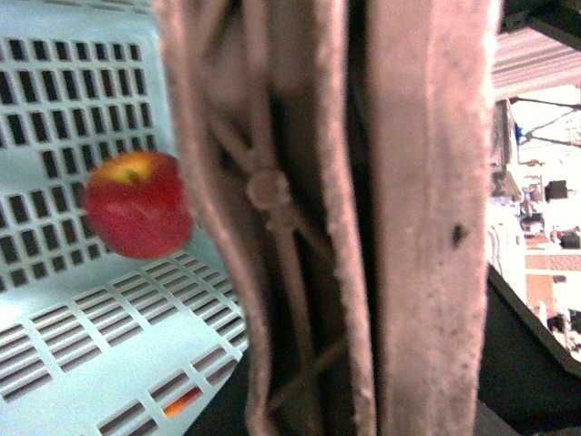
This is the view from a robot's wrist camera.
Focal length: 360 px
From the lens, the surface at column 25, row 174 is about 72mm away.
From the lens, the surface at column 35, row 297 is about 77mm away.
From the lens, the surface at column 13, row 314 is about 74mm away.
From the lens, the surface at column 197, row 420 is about 56mm away.
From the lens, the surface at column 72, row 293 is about 81mm away.
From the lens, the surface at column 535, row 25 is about 540mm away.
